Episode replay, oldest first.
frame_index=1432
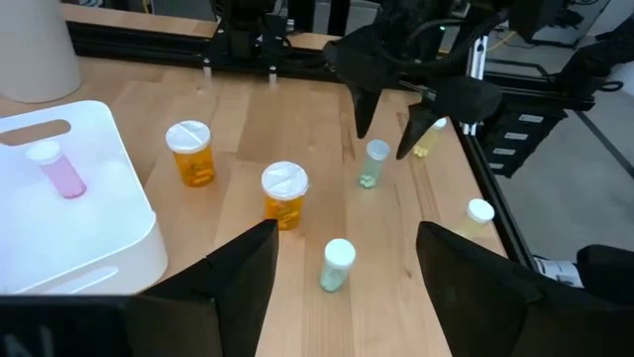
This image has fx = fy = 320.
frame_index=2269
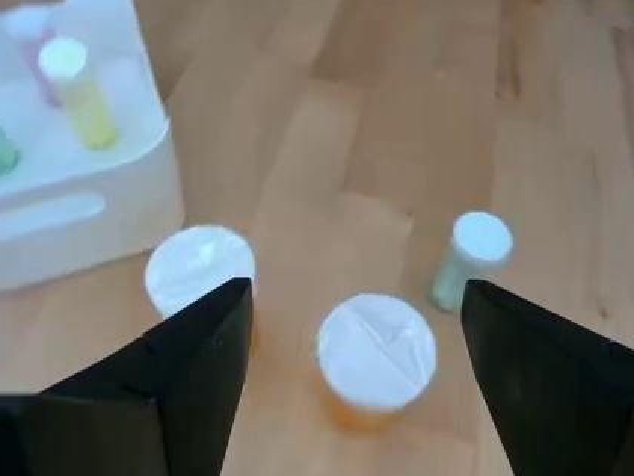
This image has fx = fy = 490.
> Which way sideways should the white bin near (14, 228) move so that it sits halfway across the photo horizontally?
right
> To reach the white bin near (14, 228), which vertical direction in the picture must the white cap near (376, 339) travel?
up
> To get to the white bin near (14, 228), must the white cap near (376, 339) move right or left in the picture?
left
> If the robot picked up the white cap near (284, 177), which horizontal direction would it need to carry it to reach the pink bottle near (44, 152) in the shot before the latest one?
left
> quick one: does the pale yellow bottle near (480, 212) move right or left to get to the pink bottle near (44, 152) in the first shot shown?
left
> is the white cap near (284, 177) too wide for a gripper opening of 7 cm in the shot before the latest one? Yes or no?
no
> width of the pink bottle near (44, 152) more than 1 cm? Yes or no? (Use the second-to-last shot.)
yes
